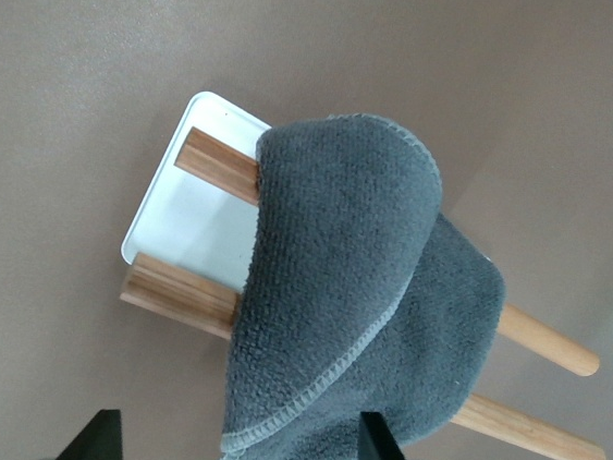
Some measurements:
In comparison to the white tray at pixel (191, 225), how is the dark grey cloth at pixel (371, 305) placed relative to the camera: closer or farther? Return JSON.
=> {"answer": "closer"}
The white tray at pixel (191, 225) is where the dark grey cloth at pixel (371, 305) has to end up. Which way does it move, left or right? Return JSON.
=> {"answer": "left"}
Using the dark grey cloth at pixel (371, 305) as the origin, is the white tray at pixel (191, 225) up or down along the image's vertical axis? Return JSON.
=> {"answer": "up"}
